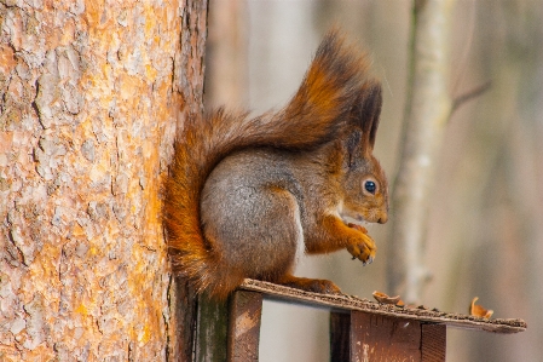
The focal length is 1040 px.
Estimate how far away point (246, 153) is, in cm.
82.8
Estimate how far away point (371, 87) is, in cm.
85.4
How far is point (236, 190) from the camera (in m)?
0.79
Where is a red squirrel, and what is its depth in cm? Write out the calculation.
Location: (278, 181)
Edges: (182, 275), (380, 86)
Size in the image = sqrt((380 - 182)^2 + (275 - 86)^2) = 274 px
True size: about 21.4 cm
Distance = focal length * true size / size in the image = 1040 * 21.4 / 274 = 81.2 cm
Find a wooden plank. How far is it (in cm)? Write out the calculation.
Location: (380, 309)
Edges: (240, 287), (525, 328)
Size in the image = sqrt((525 - 240)^2 + (328 - 287)^2) = 288 px
True size: about 21.1 cm
Distance = focal length * true size / size in the image = 1040 * 21.1 / 288 = 76.2 cm
